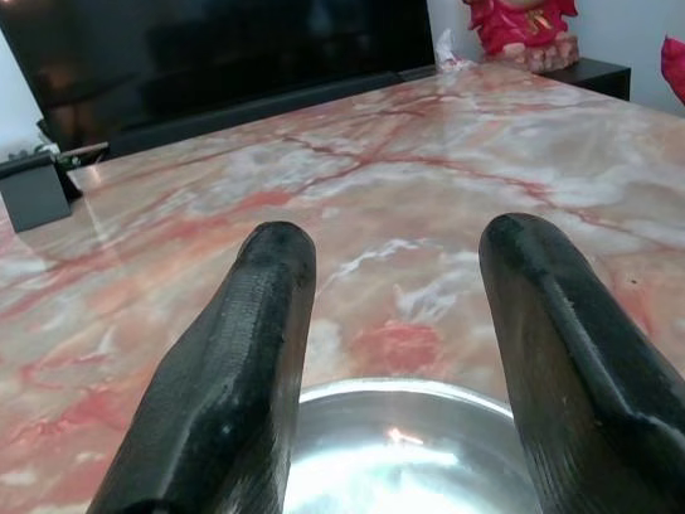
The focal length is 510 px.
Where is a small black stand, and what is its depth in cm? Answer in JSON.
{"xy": [39, 193], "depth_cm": 60.2}
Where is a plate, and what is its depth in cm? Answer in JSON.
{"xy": [383, 445], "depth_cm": 20.9}
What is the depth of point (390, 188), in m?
0.48
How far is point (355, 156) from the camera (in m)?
0.58
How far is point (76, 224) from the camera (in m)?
0.58
